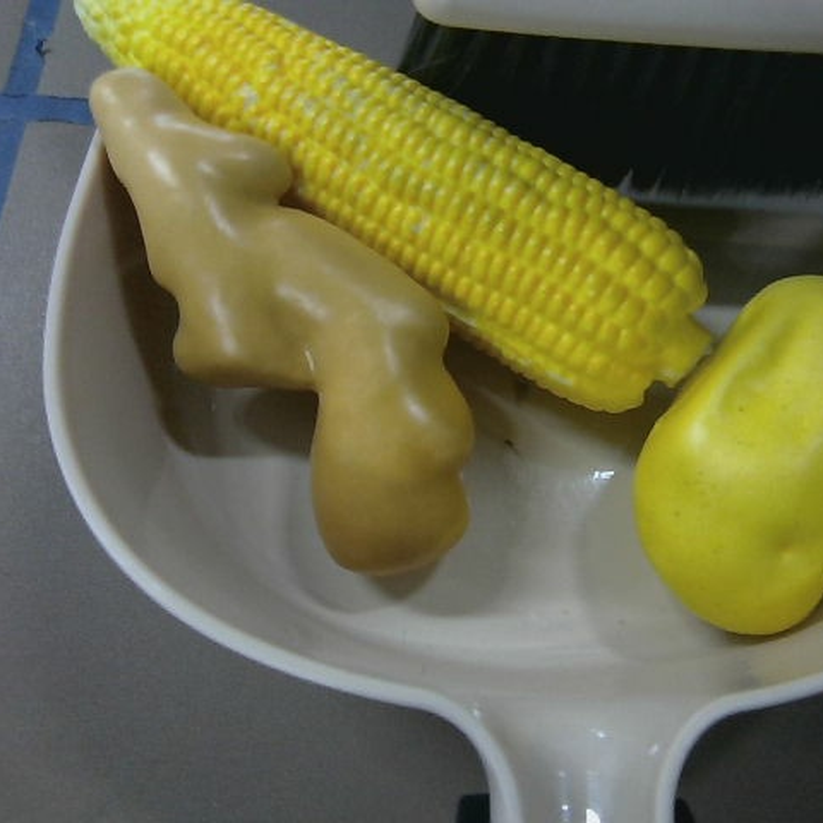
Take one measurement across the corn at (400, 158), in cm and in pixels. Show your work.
True size ≈ 3.8 cm
Edges: (353, 233), (441, 94)
Size in the image = sqrt((441 - 353)^2 + (233 - 94)^2) = 165 px
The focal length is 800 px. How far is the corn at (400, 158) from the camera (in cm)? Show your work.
Depth = focal length * true size / size in the image = 800 * 3.8 / 165 = 18.4 cm
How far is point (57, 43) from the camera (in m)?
0.254
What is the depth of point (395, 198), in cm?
18.0
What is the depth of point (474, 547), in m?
0.205
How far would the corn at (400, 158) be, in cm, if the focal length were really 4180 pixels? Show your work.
Depth = focal length * true size / size in the image = 4180 * 3.8 / 165 = 96.3 cm
